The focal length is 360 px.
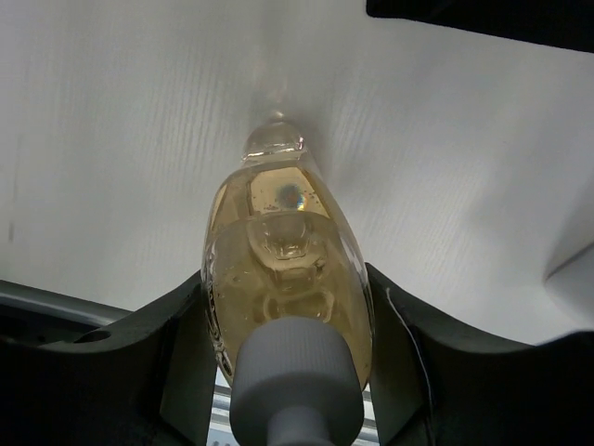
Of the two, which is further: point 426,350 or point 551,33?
point 551,33

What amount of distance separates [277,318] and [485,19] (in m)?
0.23

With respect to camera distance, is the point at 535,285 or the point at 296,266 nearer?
the point at 296,266

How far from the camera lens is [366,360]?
112 mm

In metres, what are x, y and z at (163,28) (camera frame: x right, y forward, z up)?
(-0.082, 0.219, 0.121)

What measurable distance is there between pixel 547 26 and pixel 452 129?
0.08 meters

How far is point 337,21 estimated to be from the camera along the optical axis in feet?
0.72

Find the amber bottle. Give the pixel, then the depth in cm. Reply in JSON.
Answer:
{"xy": [283, 269], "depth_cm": 10.4}

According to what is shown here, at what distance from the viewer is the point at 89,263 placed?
10.53 inches

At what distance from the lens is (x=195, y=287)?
0.11 meters

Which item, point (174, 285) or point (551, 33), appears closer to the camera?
point (551, 33)

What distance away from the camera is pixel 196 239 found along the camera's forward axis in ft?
0.86

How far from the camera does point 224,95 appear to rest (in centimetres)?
23.2

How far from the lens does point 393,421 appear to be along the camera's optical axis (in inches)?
3.72

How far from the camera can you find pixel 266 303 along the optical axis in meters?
0.10

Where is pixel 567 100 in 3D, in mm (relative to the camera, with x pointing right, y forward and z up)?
(179, 238, 83)

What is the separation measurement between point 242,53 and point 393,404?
21.1 cm

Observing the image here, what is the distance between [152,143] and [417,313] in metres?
0.21
